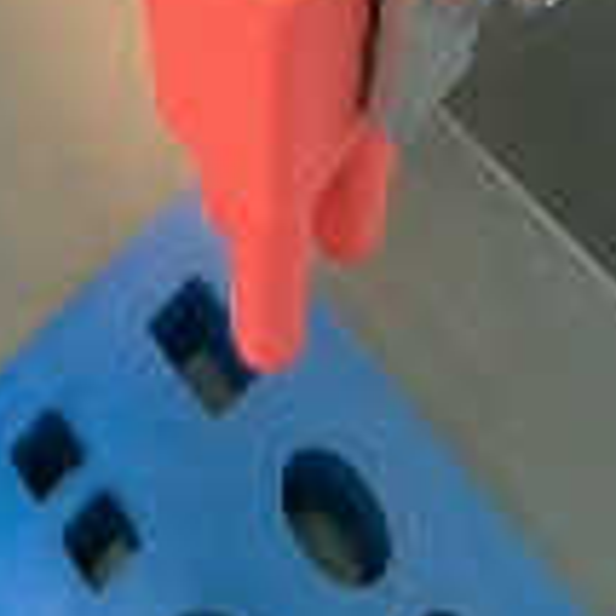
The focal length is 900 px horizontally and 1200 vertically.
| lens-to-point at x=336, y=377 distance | 35.7 centimetres. |
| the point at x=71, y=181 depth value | 43.9 centimetres. |
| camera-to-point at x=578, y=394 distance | 42.1 centimetres. |
